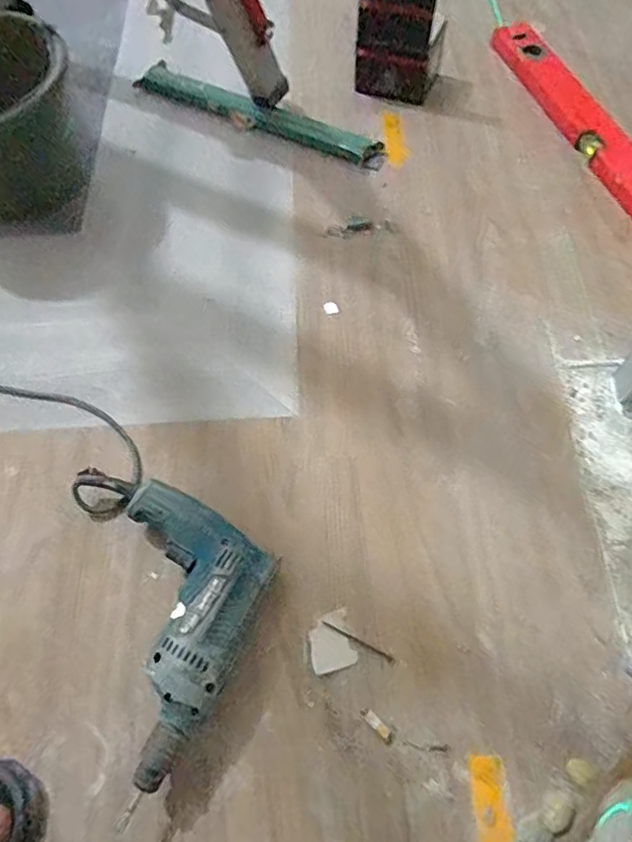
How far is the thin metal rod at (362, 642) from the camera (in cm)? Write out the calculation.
Edge pixels: (321, 621), (394, 661)
True size ≈ 7.9 cm
Apparent size = √((394 - 321)² + (661 - 621)²) = 83 px
Focal length ≈ 540 px
Distance = focal length × true size / apparent size = 540 × 7.9 / 83 = 51.4 cm
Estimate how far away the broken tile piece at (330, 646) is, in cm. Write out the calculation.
Edge pixels: (321, 616), (337, 671)
True size ≈ 5.5 cm
Apparent size = √((337 - 321)² + (671 - 616)²) = 57 px
Distance = focal length × true size / apparent size = 540 × 5.5 / 57 = 52.1 cm
